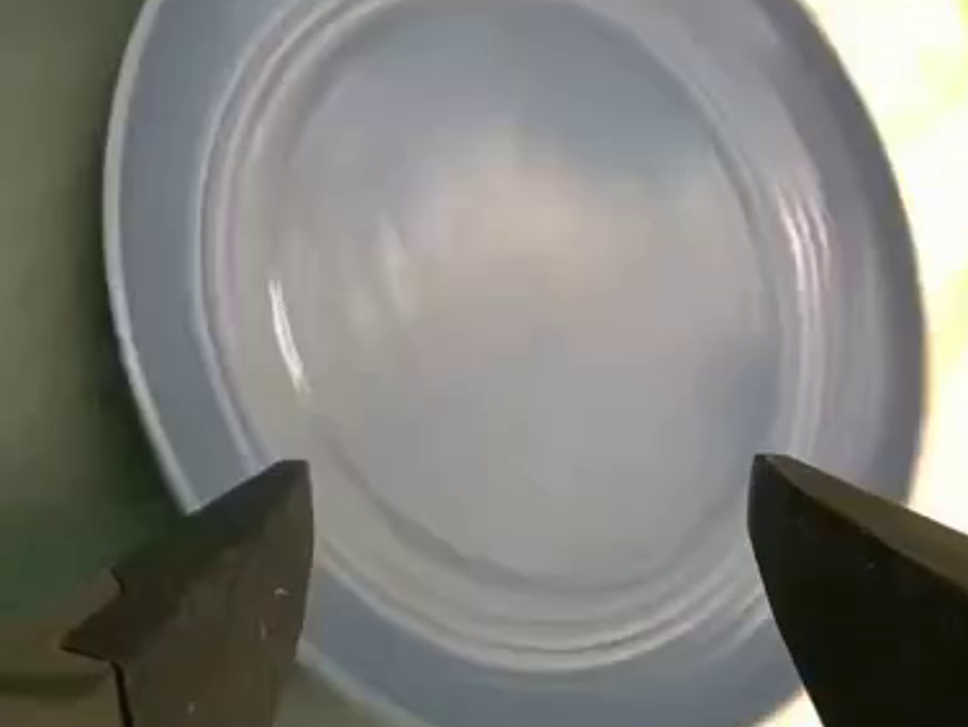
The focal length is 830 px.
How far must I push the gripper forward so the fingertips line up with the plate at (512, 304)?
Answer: 14 centimeters
